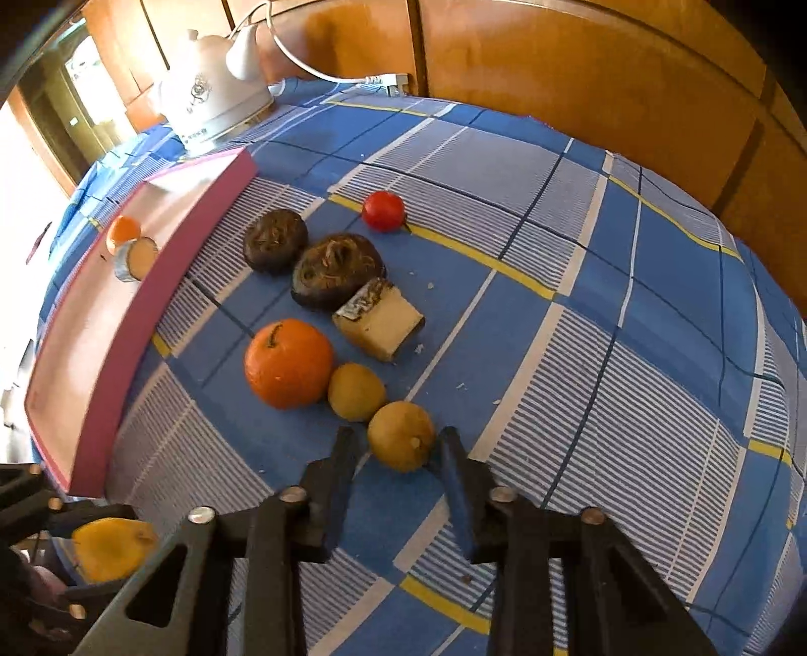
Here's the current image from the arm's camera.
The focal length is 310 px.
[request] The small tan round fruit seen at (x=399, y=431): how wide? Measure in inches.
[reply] about 1.0 inches
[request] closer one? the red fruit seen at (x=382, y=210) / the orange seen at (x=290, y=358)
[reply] the orange
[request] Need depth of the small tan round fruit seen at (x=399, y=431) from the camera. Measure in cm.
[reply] about 11.0 centimeters
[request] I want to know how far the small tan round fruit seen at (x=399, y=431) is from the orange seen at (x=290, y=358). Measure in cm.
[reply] about 5.0 centimeters
